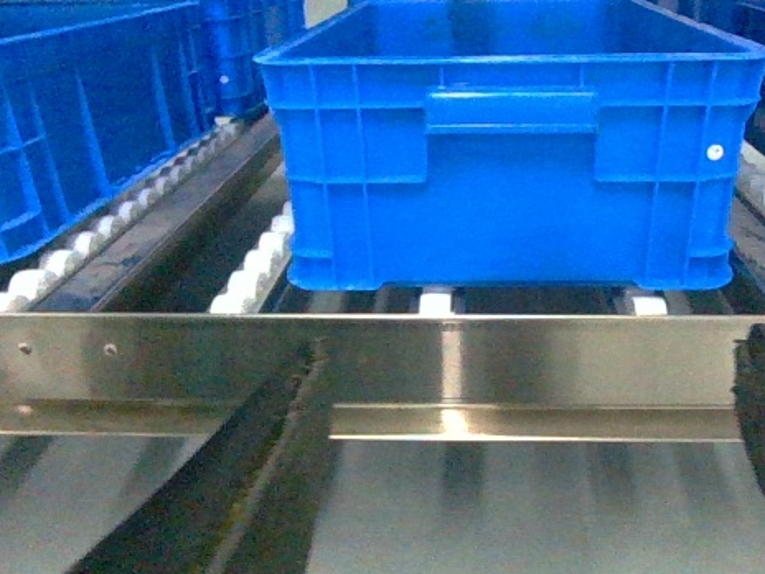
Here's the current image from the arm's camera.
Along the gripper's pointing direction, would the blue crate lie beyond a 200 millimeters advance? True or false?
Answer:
true
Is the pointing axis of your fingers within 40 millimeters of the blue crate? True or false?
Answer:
false
